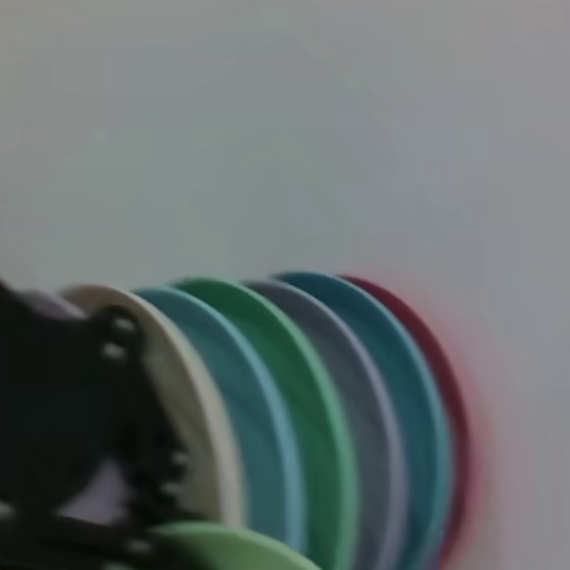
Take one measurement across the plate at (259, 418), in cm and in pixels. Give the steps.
Physical size ≈ 12.7 cm
Edges: (186, 293), (304, 543)
Size in the image = sqrt((304 - 186)^2 + (543 - 293)^2) = 276 px
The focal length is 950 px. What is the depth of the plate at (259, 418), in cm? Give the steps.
Distance from the camera = focal length * physical size / size in the image = 950 * 12.7 / 276 = 43.7 cm
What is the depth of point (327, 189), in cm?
59.1
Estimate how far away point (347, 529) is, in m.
0.433
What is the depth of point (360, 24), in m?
0.551
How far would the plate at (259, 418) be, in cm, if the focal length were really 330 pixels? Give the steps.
Distance from the camera = focal length * physical size / size in the image = 330 * 12.7 / 276 = 15.2 cm
